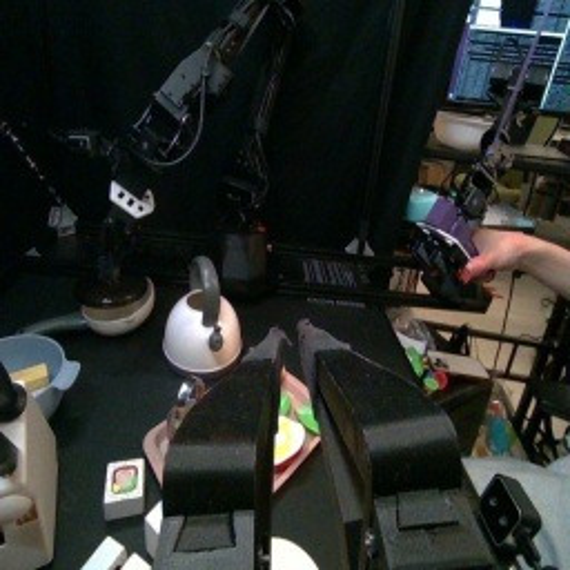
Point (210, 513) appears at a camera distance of 0.069 m.
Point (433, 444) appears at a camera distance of 0.072 m.
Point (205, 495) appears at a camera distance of 0.069 m.
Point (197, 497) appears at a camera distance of 0.069 m.
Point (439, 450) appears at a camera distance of 0.072 m.
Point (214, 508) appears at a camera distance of 0.069 m.
